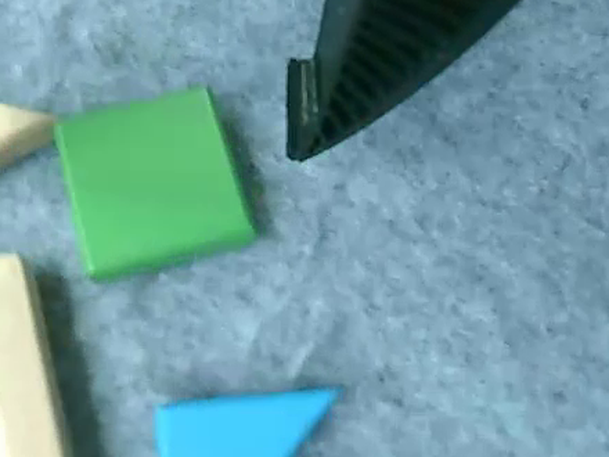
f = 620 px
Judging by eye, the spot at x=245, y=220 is 129 millimeters from the camera.
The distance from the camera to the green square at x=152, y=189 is 129 millimeters.
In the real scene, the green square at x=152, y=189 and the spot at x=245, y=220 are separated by 21 millimeters, point to point.
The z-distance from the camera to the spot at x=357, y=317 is 132 millimeters.
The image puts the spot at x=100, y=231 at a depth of 125 millimeters.
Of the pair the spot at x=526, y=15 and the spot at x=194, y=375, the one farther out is the spot at x=526, y=15.
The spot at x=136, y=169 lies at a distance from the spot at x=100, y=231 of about 16 millimeters.
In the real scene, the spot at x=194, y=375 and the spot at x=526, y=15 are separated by 118 millimeters, point to point.
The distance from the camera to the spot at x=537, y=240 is 141 millimeters.
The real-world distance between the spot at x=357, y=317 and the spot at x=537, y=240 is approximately 43 millimeters.
